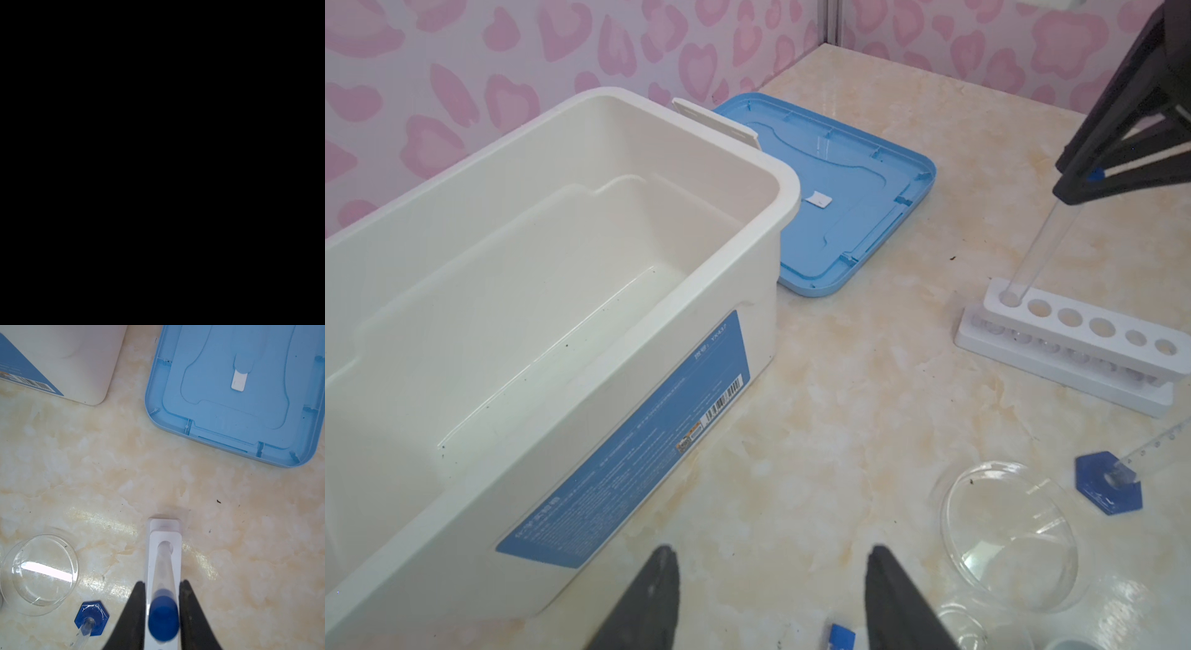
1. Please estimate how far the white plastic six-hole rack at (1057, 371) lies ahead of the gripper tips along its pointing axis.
22.7 cm.
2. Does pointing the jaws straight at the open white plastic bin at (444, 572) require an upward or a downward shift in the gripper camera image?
Down.
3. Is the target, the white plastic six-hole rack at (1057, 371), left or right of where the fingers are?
Right.
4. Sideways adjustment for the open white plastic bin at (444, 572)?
14.7 cm left.
